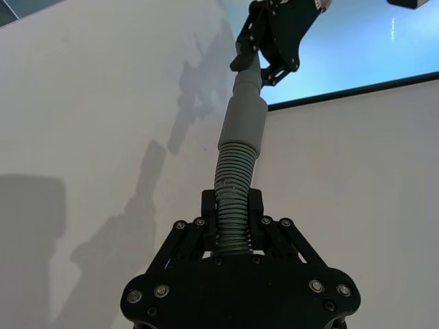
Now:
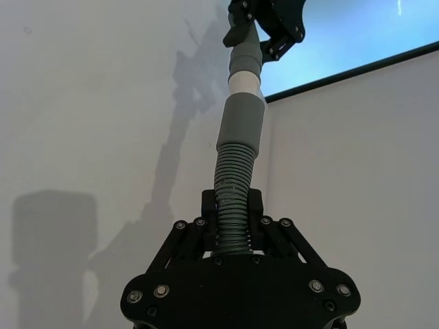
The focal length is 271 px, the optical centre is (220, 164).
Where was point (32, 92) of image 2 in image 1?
[64, 94]
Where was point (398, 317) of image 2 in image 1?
[359, 319]
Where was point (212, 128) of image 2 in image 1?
[208, 134]
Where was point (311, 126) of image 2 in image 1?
[299, 139]
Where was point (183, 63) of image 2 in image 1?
[188, 72]
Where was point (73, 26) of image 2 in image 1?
[100, 37]
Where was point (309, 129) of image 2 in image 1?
[297, 142]
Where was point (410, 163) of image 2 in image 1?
[384, 182]
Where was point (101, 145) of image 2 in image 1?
[114, 143]
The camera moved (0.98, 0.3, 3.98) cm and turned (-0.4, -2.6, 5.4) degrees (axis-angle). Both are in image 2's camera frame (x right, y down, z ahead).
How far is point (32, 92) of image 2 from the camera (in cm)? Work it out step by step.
Match in image 1: (64, 94)
Lens distortion: small
Without the rotation = (64, 94) rotated by (0.4, 2.6, -5.4) degrees = (74, 108)
Disparity in x = 74 - 32 = 42 px
Pixels from centre = 74 - 220 = -146 px
Depth = (focal length * move right - pixels from centre * move ahead) / disparity = (271 * 0.98 - (-146) * 3.98) / 42 = (265.58 - (-581.08)) / 42 = 846.66 / 42 = 20.2 cm
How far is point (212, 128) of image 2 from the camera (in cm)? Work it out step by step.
Match in image 1: (208, 134)
Lens distortion: small
Without the rotation = (208, 134) rotated by (0.4, 2.6, -5.4) degrees = (217, 133)
Disparity in x = 217 - 212 = 5 px, too small to triangulate
Depth ≈ 46.5 cm
